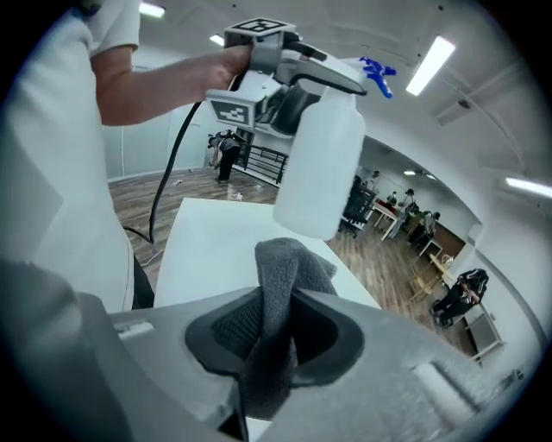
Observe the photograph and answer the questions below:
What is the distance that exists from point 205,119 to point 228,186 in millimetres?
2076

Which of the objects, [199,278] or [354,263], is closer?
[199,278]

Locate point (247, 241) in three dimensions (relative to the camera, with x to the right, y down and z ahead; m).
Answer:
(-0.110, 0.067, 0.442)

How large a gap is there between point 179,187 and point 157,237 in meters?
1.39

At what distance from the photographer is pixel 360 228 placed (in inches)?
119.29

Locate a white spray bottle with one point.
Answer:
(320, 164)

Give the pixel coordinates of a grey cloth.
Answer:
(290, 259)

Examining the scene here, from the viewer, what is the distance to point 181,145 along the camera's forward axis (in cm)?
260.4

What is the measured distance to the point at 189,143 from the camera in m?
2.74

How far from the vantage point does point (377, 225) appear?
381.2cm

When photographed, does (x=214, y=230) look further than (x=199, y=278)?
Yes

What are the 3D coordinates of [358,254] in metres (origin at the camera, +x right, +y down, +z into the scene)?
(1.396, 0.568, 2.062)

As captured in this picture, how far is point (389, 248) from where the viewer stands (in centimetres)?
270.7

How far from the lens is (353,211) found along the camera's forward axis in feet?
7.89

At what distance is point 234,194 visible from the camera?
245.4cm

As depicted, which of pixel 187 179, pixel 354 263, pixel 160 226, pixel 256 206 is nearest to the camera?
pixel 256 206

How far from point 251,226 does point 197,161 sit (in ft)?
12.90

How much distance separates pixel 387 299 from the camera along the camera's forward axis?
4.310 ft

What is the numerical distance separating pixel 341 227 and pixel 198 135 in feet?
14.26
